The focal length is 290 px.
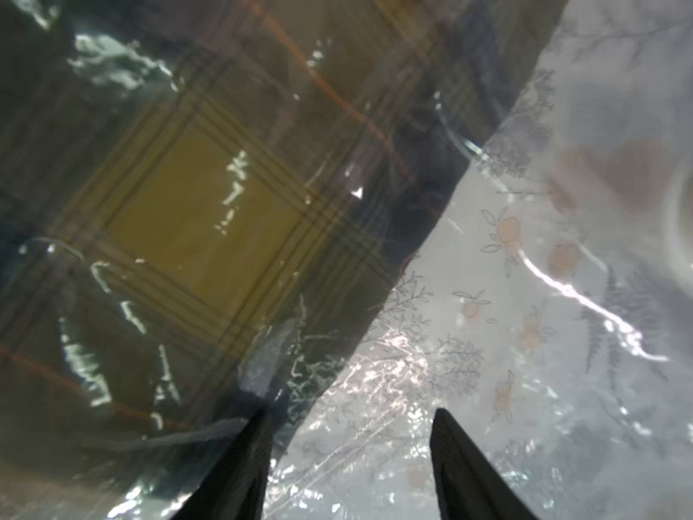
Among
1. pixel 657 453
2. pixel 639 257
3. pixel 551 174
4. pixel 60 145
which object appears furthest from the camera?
pixel 657 453

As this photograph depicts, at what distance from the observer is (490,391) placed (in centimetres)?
16.0

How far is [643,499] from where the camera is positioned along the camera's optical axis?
0.20 metres

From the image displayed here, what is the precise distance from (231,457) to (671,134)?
24.1 cm

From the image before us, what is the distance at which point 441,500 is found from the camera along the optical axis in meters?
0.09

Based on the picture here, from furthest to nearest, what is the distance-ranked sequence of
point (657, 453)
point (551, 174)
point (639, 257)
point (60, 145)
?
point (657, 453), point (639, 257), point (551, 174), point (60, 145)

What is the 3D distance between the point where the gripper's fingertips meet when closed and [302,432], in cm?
5.7

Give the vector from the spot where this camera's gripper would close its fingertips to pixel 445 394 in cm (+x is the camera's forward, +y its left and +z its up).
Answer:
(5.9, -5.2, -1.7)

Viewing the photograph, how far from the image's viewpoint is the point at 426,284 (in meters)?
0.14

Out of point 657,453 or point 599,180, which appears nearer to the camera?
point 599,180

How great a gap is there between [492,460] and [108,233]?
20.8 centimetres

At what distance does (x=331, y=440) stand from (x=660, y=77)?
0.778ft

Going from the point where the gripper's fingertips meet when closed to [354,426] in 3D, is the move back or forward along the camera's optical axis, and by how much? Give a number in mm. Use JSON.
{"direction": "forward", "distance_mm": 51}

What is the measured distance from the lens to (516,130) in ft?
0.44

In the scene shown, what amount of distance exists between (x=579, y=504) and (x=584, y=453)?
37 mm

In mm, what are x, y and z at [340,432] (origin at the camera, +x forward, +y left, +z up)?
(145, 3, -80)

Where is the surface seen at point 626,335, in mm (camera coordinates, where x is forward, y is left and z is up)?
(173, -167, -42)

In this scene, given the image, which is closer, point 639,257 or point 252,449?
point 252,449

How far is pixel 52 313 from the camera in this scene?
7.4 cm

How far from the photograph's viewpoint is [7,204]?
0.221ft

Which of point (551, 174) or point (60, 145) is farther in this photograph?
point (551, 174)

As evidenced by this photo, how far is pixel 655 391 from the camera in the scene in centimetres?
18.7

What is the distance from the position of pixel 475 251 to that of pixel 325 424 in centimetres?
10.8

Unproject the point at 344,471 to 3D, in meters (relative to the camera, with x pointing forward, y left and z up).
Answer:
(0.150, 0.001, -0.101)

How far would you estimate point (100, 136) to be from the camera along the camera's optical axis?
0.229ft

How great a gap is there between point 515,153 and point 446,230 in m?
0.05

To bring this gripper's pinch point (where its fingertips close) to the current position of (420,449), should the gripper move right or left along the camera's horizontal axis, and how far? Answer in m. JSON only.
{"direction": "right", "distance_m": 0.040}
